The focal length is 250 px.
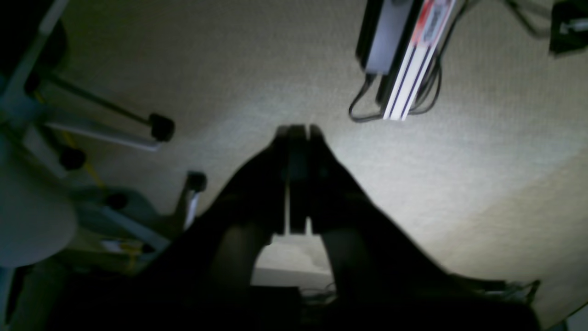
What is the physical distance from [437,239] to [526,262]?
534mm

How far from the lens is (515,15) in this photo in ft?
1.78

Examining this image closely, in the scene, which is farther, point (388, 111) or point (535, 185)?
point (535, 185)

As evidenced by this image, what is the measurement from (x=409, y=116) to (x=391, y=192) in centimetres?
33.5

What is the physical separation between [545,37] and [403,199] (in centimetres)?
61.8

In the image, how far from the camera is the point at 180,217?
1167 millimetres

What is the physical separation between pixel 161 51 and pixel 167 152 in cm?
36.4

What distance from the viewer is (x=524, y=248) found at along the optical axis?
116.5cm

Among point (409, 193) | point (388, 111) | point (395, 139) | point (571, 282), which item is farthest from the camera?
point (571, 282)

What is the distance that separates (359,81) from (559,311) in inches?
87.71

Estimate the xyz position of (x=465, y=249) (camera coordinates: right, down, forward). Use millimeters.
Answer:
(804, 393, 1200)

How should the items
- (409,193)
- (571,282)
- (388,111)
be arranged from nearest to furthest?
(388,111) < (409,193) < (571,282)

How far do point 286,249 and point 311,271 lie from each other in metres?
0.28

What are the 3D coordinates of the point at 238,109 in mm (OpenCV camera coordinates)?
(-180, -175, 744)

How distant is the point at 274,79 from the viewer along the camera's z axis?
67.5cm

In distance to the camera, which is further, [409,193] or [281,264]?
[281,264]

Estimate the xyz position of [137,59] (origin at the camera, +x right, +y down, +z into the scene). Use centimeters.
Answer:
(-42.8, -28.7, 65.7)

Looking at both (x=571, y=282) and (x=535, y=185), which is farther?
(x=571, y=282)

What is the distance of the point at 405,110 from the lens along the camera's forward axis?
2.131 feet

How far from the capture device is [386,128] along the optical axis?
0.77 m

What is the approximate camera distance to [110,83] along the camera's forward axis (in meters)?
0.71

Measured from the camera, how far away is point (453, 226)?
108.1cm

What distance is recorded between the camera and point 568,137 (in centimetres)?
74.0
